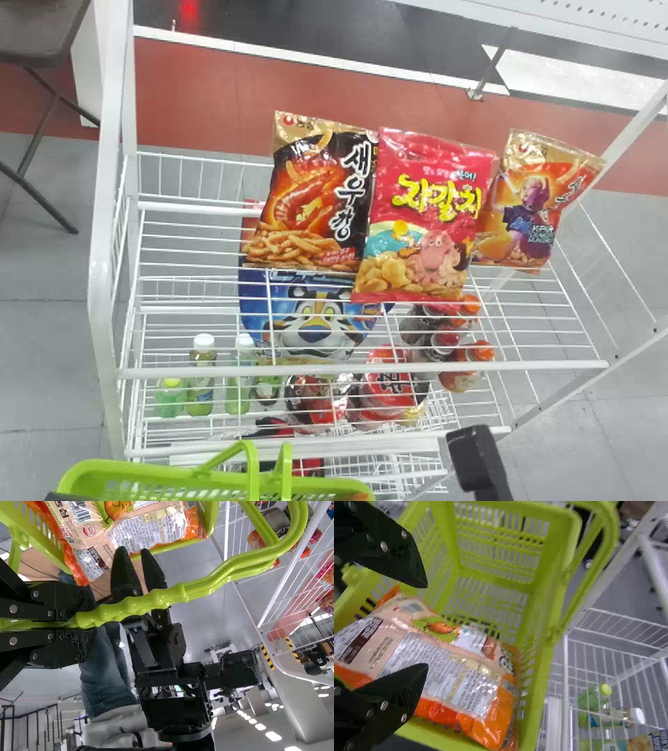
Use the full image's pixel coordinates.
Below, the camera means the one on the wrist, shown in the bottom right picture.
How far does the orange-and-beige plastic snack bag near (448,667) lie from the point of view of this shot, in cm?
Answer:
Its depth is about 21.0 centimetres.
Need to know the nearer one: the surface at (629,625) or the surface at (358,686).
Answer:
It looks like the surface at (358,686) is nearer.
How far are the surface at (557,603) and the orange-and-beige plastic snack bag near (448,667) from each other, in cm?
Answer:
Estimated: 13.4 centimetres.
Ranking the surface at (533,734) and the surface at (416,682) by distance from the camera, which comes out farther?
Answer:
The surface at (533,734) is deeper.
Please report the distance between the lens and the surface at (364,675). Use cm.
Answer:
Looks like 19.5 centimetres.
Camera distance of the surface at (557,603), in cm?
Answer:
The camera is 22.5 centimetres from the surface at (557,603).
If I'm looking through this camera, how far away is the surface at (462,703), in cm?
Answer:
19.6 centimetres, roughly.
